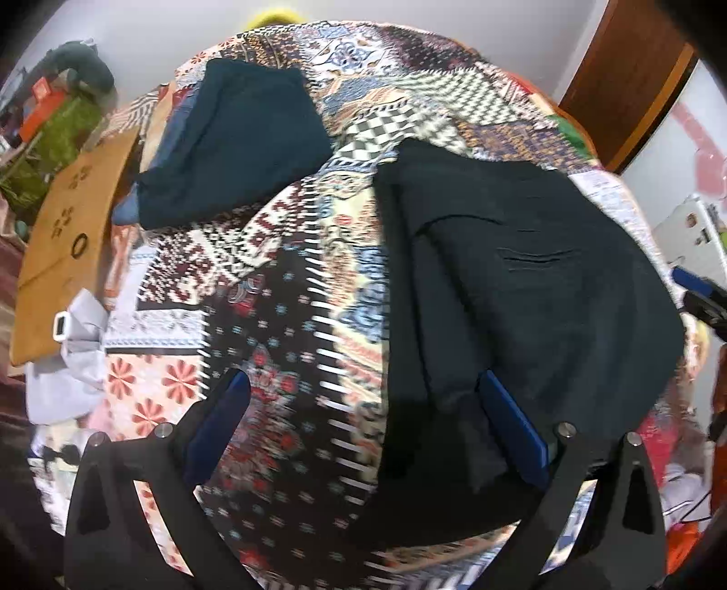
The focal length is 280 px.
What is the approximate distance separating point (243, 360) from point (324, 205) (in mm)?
133

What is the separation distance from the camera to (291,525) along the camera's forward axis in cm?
10.4

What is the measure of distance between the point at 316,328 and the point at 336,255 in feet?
0.165

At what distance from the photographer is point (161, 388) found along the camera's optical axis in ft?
0.647

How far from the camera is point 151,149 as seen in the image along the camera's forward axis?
33.4cm

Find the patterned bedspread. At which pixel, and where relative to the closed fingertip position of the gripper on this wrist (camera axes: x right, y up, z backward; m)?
(273, 318), offset (-0.062, 0.017, -0.052)

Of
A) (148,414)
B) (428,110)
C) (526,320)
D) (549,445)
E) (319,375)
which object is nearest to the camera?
(549,445)

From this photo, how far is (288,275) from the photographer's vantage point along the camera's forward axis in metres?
0.185

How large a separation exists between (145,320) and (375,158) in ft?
0.933

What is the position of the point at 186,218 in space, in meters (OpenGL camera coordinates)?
(-0.199, 0.083, -0.258)

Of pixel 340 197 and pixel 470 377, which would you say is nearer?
pixel 470 377

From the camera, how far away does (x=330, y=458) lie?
0.118 meters

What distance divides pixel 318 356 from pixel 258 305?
3.03 inches

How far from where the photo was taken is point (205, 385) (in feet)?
0.680

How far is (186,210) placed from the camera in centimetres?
25.4

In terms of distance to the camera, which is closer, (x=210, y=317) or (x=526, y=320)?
(x=526, y=320)

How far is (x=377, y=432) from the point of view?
0.119 meters

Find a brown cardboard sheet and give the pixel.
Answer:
(68,245)

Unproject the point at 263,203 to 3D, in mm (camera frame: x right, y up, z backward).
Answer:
(-117, 102, -294)
